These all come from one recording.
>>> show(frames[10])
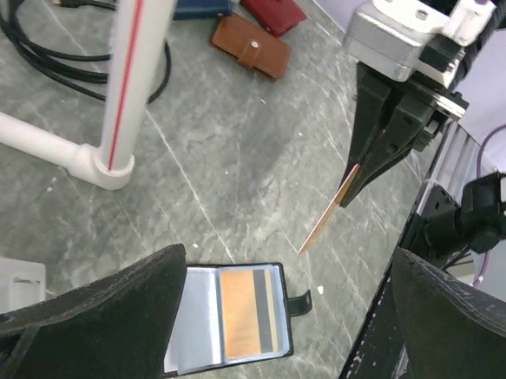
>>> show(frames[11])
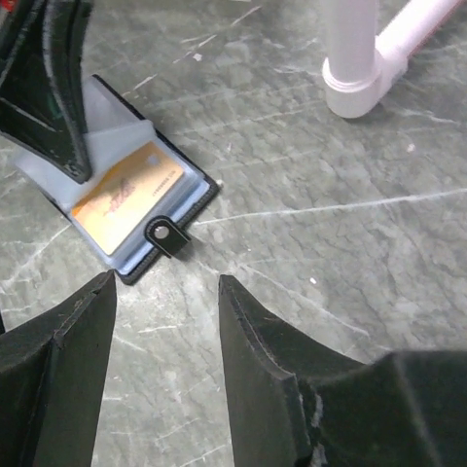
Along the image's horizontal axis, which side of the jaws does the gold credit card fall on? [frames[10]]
right
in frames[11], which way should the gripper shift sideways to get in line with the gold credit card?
left
